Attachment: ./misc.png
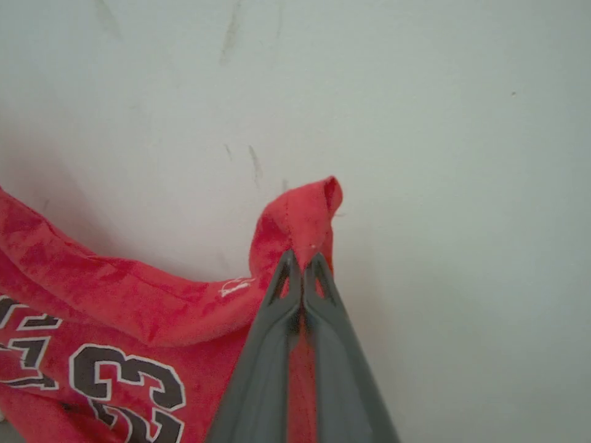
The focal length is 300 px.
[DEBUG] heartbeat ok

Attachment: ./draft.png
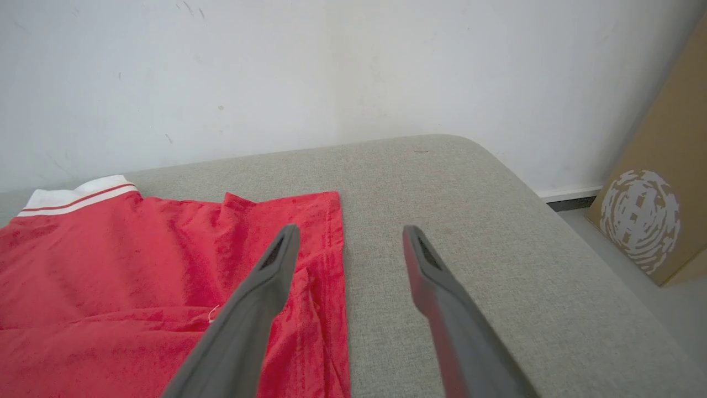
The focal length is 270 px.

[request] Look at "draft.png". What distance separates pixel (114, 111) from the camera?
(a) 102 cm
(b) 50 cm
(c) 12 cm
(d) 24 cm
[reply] b
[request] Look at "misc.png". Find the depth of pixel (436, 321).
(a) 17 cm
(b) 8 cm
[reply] a
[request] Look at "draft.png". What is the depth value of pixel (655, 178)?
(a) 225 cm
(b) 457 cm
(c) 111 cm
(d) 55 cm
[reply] d
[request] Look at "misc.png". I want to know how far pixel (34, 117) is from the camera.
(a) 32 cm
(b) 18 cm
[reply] b
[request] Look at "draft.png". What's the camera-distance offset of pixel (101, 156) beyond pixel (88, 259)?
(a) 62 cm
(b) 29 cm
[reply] b
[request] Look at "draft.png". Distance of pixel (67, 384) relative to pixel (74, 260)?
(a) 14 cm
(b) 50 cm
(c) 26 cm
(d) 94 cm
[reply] a
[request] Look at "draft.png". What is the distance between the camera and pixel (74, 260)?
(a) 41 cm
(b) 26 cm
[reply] b
